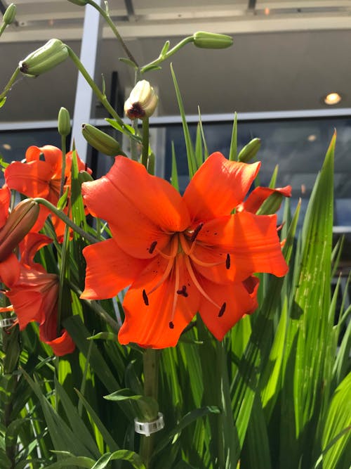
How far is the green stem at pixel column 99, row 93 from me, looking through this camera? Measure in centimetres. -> 45.9cm.
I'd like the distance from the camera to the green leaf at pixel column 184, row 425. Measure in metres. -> 0.425m.
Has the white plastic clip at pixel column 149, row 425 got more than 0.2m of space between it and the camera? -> Yes.
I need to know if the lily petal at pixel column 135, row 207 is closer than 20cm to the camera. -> No.
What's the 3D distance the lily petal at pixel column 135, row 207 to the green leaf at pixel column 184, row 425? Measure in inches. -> 6.4in.
